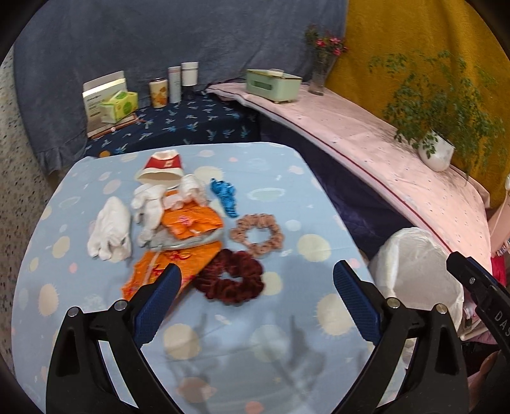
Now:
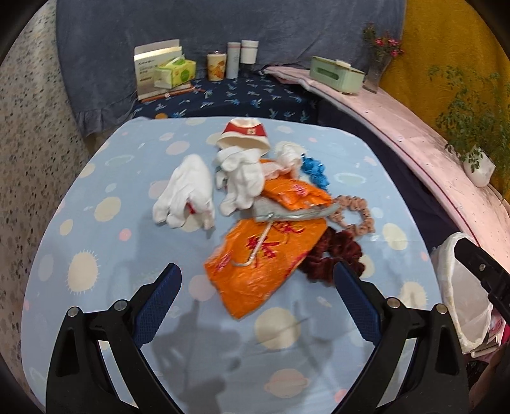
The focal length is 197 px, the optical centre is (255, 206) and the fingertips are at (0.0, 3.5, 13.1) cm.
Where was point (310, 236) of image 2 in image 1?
[197, 261]
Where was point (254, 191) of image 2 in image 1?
[151, 225]
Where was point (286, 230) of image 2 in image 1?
[175, 258]
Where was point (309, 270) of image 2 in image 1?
[204, 291]
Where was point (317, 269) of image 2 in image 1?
[210, 290]
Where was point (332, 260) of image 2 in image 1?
[220, 282]
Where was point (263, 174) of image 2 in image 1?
[162, 208]
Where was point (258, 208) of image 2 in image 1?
[152, 240]
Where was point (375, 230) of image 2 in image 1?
[282, 246]
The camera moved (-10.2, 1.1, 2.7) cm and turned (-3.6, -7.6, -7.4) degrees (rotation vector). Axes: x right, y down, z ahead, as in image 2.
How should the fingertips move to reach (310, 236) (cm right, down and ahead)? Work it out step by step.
Same point in image 1: (197, 261)
Lens distortion: too large to triangulate
Depth by eye: about 19.6 cm
Right of the camera: about 5.7 cm
Down from the camera: about 3.1 cm
Offset = (right, down, depth) - fingertips = (5.7, 3.1, 19.6) - (0.0, 3.5, 13.1) = (5.7, -0.4, 6.5) cm
Would closing now pinch that exact spot? no
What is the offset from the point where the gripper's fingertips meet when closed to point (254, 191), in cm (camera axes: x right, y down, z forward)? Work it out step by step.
Same point in image 1: (151, 225)
Lens distortion: too large to triangulate
Depth by eye: about 22.1 cm
Right of the camera = (x - centre x) * depth / focal length = (254 - 255) * 22.1 / 197 = -0.1 cm
Down from the camera = (y - centre y) * depth / focal length = (191 - 206) * 22.1 / 197 = -1.7 cm
Offset = (right, down, depth) - fingertips = (-0.1, -1.7, 22.1) - (0.0, 3.5, 13.1) = (-0.1, -5.2, 9.0) cm
Would closing now pinch that exact spot? no
